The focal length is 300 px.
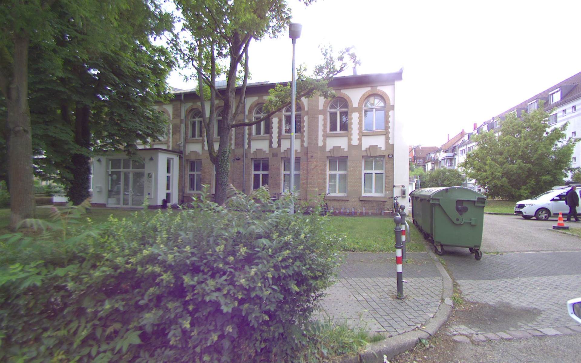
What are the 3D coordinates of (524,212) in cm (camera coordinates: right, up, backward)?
(1259, -149, -1616)

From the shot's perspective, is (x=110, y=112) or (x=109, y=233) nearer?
(x=109, y=233)

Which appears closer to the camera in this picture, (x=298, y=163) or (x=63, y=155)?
(x=63, y=155)

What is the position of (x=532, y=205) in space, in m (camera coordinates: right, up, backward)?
(12.69, -1.12, -15.77)

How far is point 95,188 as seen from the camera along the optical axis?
2065 centimetres

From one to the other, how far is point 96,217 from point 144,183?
376 inches

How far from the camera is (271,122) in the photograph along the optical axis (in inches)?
747

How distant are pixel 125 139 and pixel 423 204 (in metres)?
12.3

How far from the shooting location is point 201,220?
10.1m

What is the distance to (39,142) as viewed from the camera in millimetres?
10684

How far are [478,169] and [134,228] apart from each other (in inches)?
1156

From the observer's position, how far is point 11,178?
23.6ft

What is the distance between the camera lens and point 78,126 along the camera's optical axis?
552 inches

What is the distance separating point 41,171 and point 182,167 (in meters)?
9.89

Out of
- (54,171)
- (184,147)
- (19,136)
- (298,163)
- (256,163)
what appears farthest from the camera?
(256,163)

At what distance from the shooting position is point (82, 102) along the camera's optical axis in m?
11.8

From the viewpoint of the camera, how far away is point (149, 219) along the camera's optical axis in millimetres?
10122

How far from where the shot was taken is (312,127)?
18071 millimetres

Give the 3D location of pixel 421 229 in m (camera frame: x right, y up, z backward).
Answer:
(3.78, -1.29, -8.70)

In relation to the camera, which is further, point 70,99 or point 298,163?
point 298,163

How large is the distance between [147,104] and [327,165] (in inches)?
407

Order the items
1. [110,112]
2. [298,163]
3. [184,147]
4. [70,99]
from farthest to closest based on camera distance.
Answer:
[184,147]
[298,163]
[70,99]
[110,112]

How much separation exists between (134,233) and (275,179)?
11.9 m
